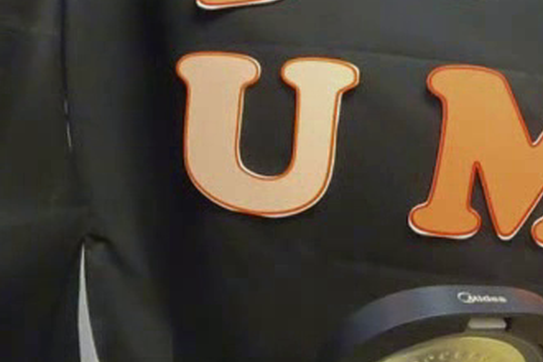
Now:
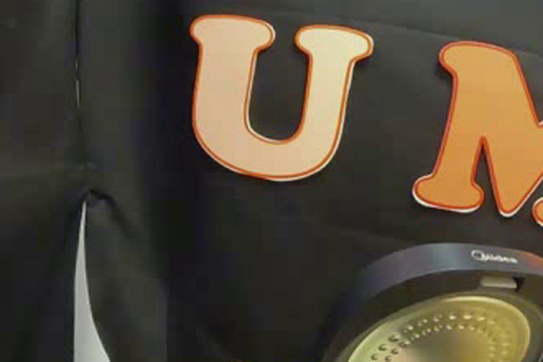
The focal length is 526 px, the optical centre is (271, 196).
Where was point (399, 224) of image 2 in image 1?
[397, 254]
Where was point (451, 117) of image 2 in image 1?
[443, 143]
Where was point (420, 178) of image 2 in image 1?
[415, 206]
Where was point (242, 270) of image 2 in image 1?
[244, 305]
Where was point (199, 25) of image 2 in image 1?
[185, 63]
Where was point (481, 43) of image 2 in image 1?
[468, 65]
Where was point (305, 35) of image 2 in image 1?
[291, 68]
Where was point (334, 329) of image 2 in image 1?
out of view
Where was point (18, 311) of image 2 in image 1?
[23, 355]
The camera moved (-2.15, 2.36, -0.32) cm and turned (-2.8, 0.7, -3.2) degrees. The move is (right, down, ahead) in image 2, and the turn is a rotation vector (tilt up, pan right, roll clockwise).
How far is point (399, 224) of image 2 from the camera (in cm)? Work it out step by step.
Same point in image 1: (397, 254)
Lens distortion: too large to triangulate
Estimated depth ≈ 88.8 cm
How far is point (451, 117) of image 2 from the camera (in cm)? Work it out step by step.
Same point in image 1: (443, 143)
Lens distortion: too large to triangulate
Estimated depth ≈ 82.9 cm
